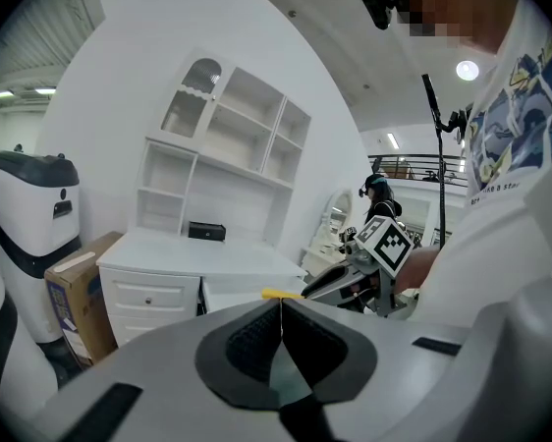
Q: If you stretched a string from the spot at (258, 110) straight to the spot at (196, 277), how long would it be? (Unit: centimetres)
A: approximately 116.3 centimetres
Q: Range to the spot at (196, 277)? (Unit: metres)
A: approximately 0.497 metres
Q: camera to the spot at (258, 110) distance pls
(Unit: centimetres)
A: approximately 97.8 centimetres
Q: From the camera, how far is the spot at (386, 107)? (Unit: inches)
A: approximately 127.8 inches
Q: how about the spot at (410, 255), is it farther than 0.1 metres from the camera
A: yes
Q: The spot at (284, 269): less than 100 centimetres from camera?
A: yes
